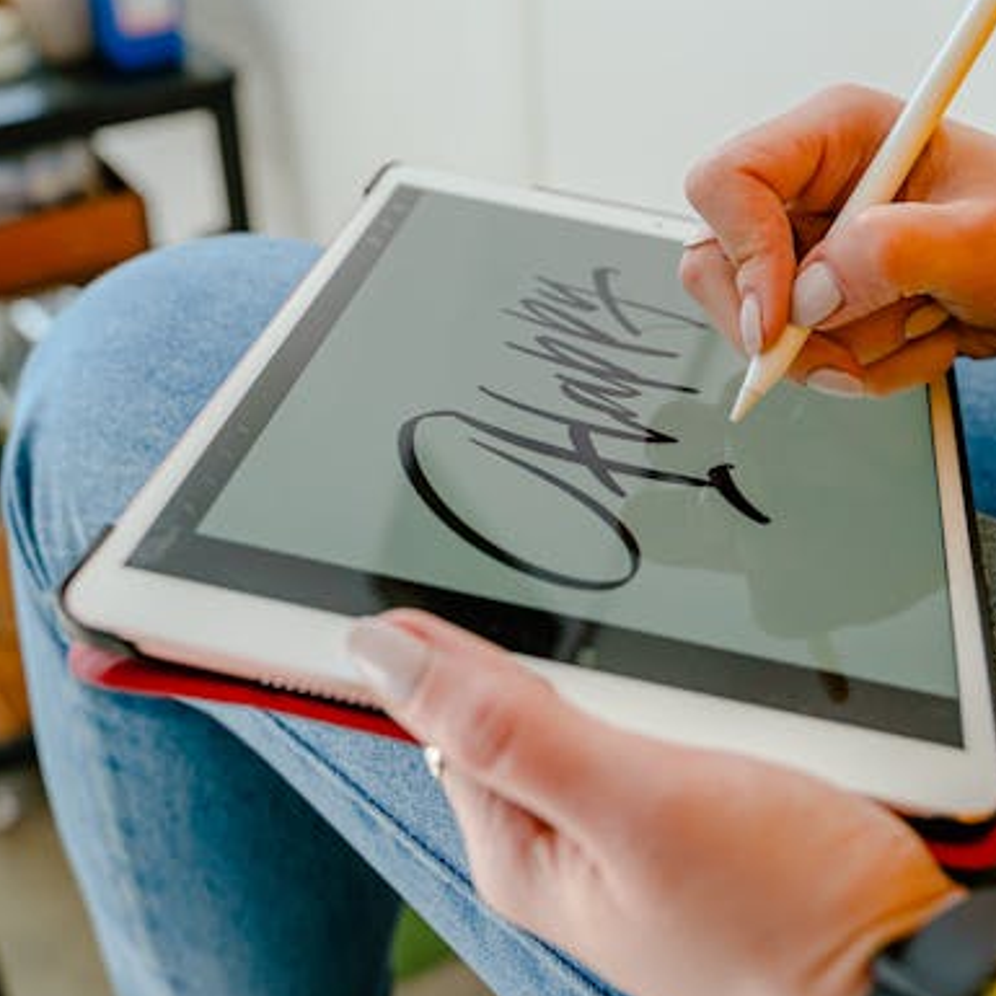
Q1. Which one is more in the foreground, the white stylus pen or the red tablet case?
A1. Going with the red tablet case.

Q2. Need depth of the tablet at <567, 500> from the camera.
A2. 36.4 centimetres, roughly.

